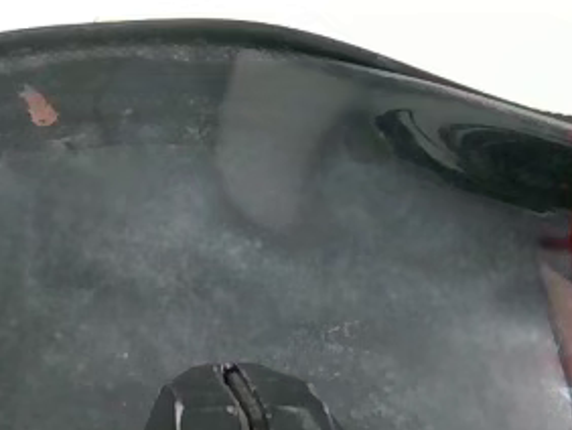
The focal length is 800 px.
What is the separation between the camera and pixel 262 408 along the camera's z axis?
85mm

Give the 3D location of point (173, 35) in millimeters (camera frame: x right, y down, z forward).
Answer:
(-19, -30, 139)

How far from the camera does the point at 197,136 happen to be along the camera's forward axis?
136 millimetres

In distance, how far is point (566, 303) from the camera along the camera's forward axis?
12.4 centimetres

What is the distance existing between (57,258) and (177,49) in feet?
0.141

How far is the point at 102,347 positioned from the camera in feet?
0.355

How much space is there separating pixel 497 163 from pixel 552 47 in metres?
0.068

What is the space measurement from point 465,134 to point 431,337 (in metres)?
0.036

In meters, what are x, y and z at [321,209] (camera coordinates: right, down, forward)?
(0.005, 0.000, 0.130)

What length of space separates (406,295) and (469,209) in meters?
0.021

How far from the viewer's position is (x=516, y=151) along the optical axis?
0.134 meters

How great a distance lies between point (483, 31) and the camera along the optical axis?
0.193 metres

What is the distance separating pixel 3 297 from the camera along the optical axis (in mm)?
111

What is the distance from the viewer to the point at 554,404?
0.368ft

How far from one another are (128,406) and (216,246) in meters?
0.030

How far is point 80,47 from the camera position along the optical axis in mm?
136

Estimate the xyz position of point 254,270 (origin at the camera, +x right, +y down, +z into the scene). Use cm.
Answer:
(-0.5, 0.8, 12.0)
